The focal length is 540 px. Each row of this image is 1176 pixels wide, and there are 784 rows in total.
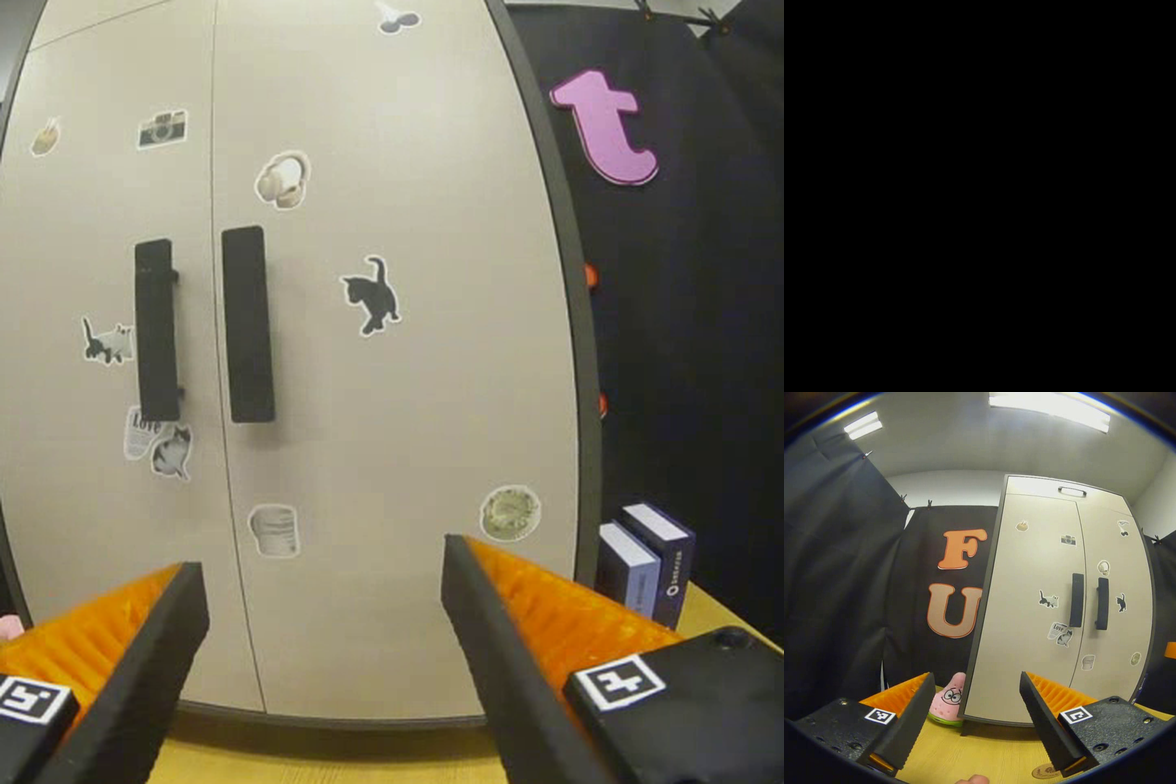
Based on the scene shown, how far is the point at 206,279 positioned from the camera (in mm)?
371

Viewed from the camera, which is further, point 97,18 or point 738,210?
point 738,210

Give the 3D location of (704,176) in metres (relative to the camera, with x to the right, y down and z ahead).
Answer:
(0.633, -0.442, 0.808)

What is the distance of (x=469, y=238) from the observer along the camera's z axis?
36.1cm

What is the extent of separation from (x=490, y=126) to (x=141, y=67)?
1.143 ft

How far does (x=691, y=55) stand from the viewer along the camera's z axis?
79.7 centimetres

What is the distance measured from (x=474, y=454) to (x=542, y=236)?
0.186 m

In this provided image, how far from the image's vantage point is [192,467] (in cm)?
38.1

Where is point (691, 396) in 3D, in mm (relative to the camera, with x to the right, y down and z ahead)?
(545, 24, 833)

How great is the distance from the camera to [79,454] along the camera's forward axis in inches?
15.34

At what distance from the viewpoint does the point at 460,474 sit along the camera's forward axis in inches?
14.57

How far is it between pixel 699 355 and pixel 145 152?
35.98 inches

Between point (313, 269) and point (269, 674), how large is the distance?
388 mm

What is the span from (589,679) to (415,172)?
0.375 m

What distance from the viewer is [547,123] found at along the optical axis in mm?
355

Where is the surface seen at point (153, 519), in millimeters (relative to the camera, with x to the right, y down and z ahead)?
(-191, 125, 386)

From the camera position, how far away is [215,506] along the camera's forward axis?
38.1cm

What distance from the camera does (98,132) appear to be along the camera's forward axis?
378 mm

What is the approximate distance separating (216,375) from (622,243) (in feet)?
2.507

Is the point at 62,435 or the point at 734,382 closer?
the point at 62,435

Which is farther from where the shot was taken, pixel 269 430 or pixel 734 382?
pixel 734 382
